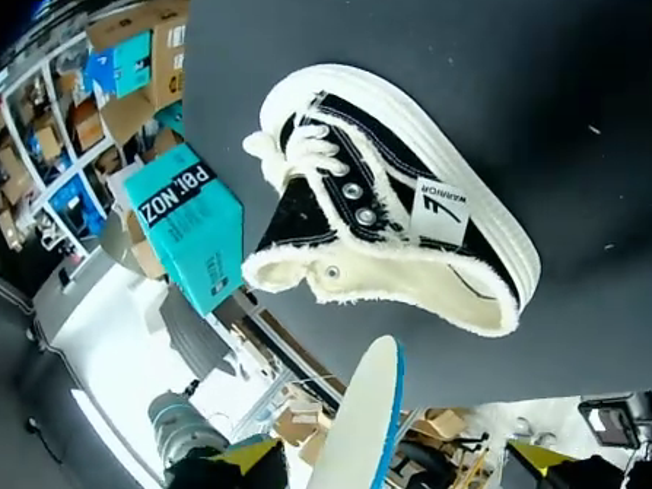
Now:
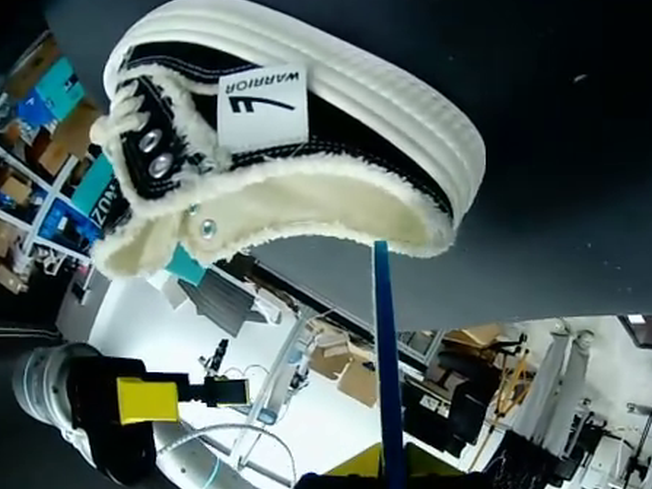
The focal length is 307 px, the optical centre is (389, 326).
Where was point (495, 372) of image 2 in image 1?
[452, 467]
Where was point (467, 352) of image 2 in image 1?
[428, 443]
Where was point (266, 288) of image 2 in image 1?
[252, 341]
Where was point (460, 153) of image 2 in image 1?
[532, 275]
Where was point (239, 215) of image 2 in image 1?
[362, 271]
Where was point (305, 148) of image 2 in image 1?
[461, 250]
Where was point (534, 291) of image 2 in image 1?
[541, 374]
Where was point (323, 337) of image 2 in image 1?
[295, 403]
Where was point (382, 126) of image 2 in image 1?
[501, 249]
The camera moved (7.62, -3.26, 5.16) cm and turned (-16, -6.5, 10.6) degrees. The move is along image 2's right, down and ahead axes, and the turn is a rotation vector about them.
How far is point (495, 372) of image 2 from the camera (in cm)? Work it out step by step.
Match in image 1: (452, 467)
Lens distortion: too large to triangulate
Depth by eye ≈ 257.1 cm
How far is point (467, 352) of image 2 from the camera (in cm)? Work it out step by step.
Match in image 1: (428, 443)
Lens distortion: too large to triangulate
Depth by eye ≈ 255.5 cm
